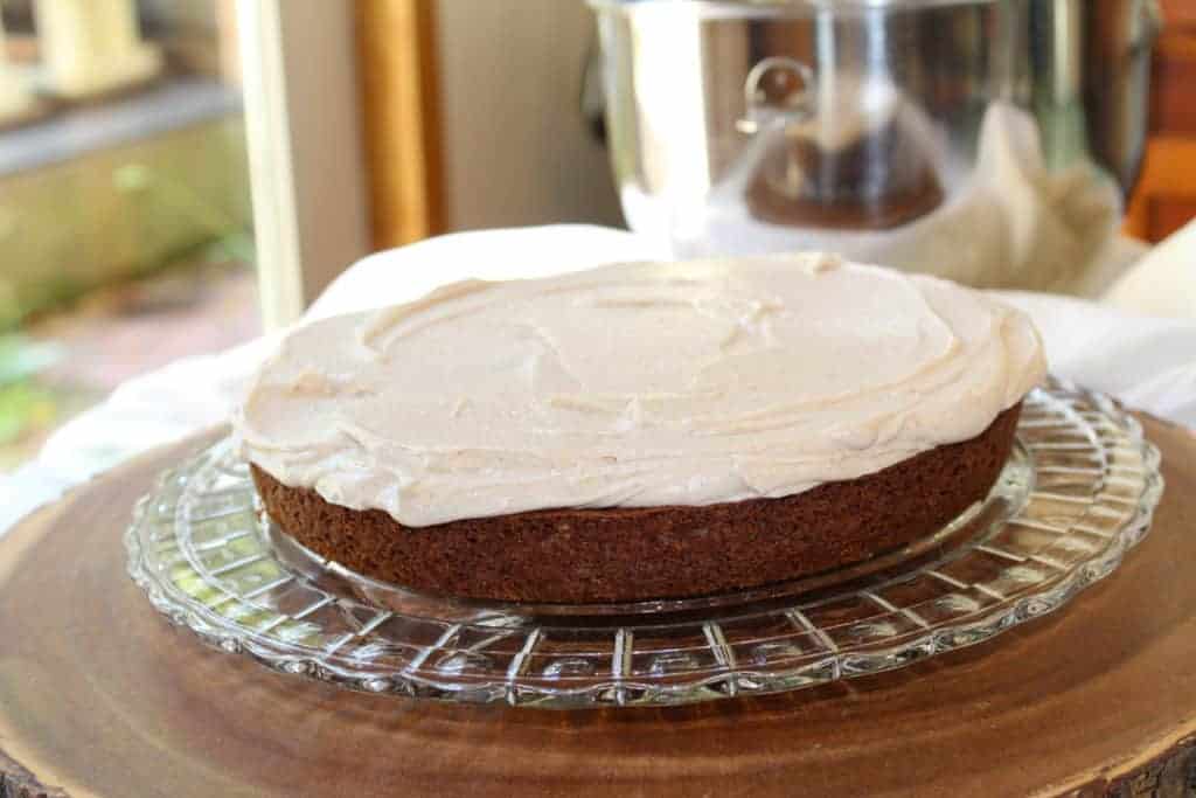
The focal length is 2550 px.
> What does the single layer cake measure lengthwise? Measure in millimeters.
241
> What is the maximum extent of the glass cake plate? Measure in millimeters.
287
> The single layer cake is how far from the camera? Measure in millimeters.
754
